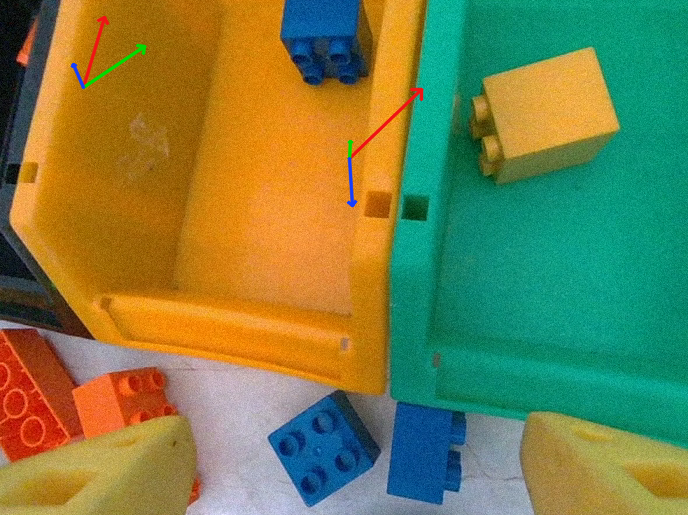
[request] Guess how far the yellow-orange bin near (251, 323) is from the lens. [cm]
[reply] 15.8 centimeters
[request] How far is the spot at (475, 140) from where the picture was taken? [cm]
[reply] 19.1 centimeters
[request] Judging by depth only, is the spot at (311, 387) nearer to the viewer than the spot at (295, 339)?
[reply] No
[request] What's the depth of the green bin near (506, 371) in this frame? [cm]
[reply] 13.8 centimeters
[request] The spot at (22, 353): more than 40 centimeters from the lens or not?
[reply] No
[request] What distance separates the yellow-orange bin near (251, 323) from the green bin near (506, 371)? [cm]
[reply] 8.5 centimeters
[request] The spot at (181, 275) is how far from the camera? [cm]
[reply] 21.3 centimeters
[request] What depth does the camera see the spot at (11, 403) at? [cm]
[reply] 20.9 centimeters
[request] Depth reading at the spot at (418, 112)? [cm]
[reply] 12.0 centimeters
